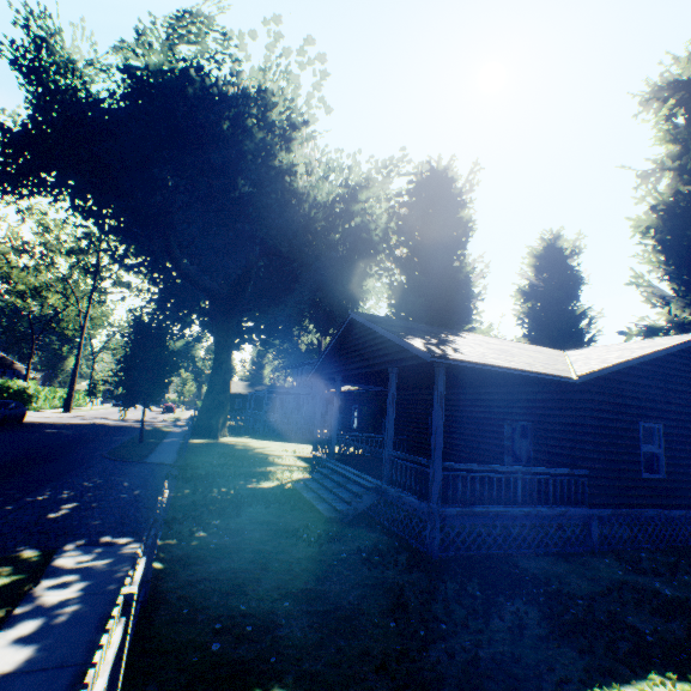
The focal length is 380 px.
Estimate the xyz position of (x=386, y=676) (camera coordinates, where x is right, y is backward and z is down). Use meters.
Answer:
(0.49, -4.67, 3.94)

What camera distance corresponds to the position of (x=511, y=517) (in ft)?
31.7

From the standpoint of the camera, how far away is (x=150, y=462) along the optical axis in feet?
55.1

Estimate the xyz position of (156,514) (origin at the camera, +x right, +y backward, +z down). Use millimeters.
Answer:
(-2808, -5760, 2501)

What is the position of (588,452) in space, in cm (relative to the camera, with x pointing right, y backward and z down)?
(679, -1076, 296)

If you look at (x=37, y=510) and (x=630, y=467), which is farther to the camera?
(x=630, y=467)

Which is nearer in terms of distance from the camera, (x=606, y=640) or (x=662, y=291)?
(x=606, y=640)

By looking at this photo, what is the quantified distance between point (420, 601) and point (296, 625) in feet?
7.22

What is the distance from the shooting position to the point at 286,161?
26574 mm

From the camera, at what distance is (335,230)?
75.9ft

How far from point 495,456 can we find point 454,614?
860 centimetres

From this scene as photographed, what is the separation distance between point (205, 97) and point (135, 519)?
2082cm

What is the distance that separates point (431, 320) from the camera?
77.7 feet

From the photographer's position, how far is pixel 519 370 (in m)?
9.53

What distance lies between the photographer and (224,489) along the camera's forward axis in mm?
13549

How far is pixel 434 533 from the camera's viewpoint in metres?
8.81

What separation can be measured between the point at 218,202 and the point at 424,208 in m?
13.9

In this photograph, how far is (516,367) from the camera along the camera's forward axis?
9.61 m

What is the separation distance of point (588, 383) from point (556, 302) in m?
18.4

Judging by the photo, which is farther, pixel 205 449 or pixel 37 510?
pixel 205 449

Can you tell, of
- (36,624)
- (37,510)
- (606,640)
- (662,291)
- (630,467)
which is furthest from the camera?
(662,291)

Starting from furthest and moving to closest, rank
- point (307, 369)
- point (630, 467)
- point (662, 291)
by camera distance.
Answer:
point (307, 369), point (662, 291), point (630, 467)

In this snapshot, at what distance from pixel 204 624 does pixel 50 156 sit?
28.3 metres
